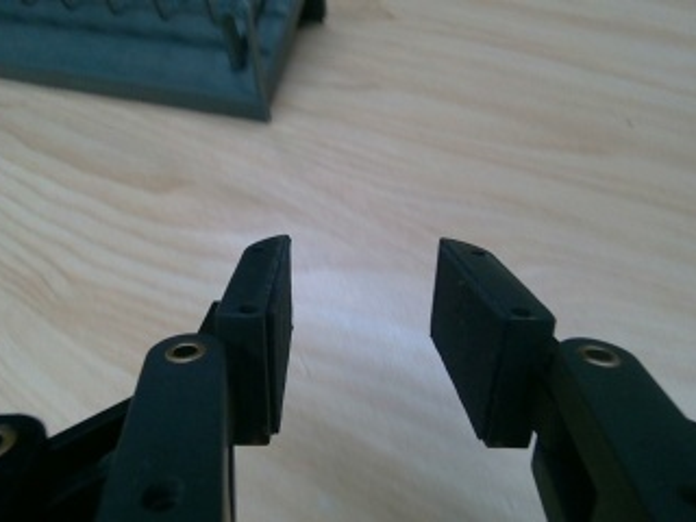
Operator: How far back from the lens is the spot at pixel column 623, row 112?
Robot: 9.0 inches
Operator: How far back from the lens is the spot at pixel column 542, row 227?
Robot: 7.7 inches
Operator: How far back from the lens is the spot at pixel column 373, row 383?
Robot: 6.5 inches
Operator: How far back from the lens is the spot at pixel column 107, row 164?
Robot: 8.9 inches
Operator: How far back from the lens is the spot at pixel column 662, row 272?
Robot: 7.2 inches
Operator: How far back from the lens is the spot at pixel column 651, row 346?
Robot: 6.6 inches
